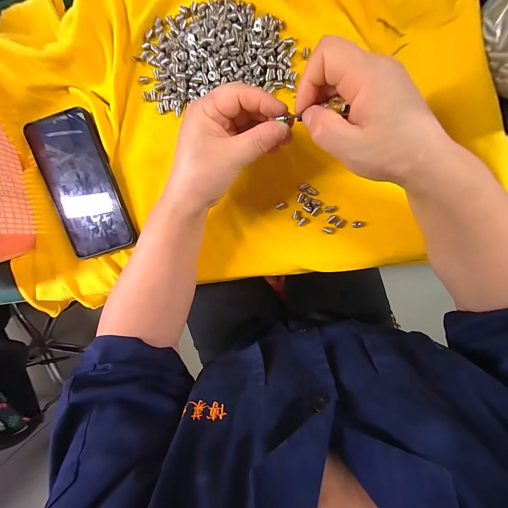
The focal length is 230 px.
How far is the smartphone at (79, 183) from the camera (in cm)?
27.7
